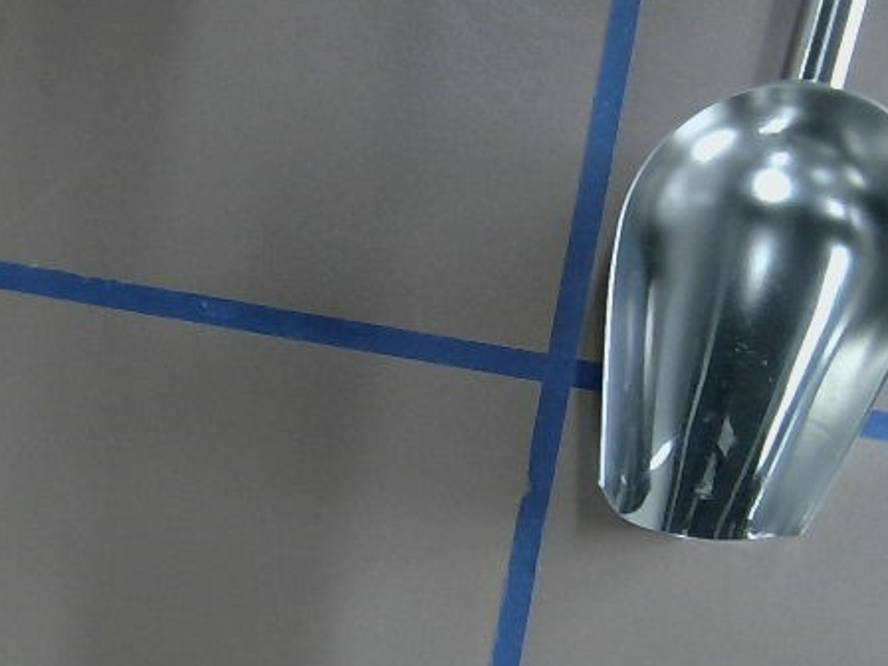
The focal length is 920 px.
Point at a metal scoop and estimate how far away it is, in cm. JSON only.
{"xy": [779, 232], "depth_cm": 28.2}
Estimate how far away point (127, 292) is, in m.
0.324
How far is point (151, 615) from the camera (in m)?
0.324
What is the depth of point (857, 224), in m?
0.278
